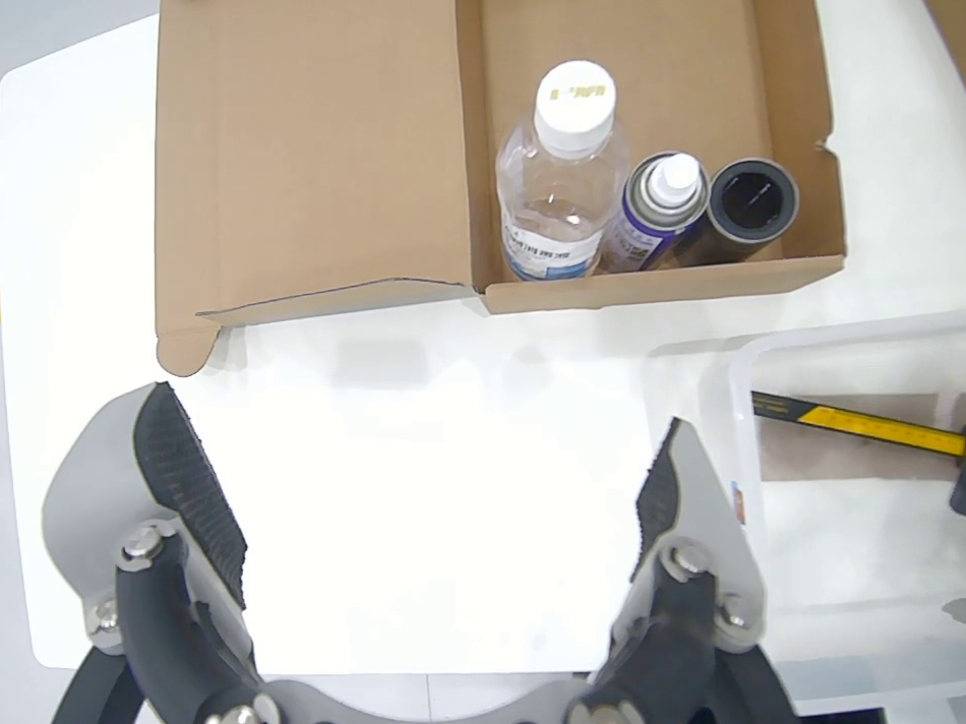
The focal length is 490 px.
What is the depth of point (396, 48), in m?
0.325
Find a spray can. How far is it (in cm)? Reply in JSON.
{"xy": [664, 196], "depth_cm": 24.7}
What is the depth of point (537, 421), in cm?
36.3
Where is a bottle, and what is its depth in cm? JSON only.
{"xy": [564, 163], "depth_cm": 20.6}
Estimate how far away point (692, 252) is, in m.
0.320
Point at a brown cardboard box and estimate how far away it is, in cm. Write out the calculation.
Location: (343, 76)
Edge pixels: (157, 127), (819, 34)
Size in the image = √((819 − 157)² + (127 − 34)²) = 669 px
True size ≈ 48.8 cm
Distance = focal length × true size ÷ size in the image = 490 × 48.8 ÷ 669 = 35.7 cm
